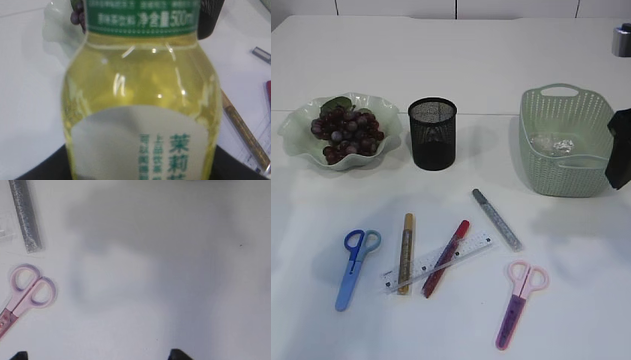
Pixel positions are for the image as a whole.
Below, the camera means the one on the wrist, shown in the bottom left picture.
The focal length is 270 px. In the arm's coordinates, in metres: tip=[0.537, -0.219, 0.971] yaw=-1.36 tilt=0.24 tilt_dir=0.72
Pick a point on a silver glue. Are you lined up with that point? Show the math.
Silver glue: at (25, 215)
Where the gripper would land: (112, 289)
Gap right in the picture ≈ -0.092 m
Gap up in the picture ≈ 0.077 m
Picture right, in the arm's axes = (cos(yaw), sin(yaw)) = (cos(-1.36), sin(-1.36)) = (0.209, -0.978)
Picture up, in the arm's axes = (-sin(yaw), cos(yaw)) = (0.978, 0.209)
Move = gap right × picture right + gap up × picture up = -0.092 × (0.209, -0.978) + 0.077 × (0.978, 0.209) = (0.056, 0.106) m
New position = tip + move = (0.537, -0.219) + (0.056, 0.106) = (0.593, -0.113) m
Length of the move = √(0.056² + 0.106²) = 0.120 m
Lined up (within 0.02 m)? 0.120 ≥ 0.02, so no
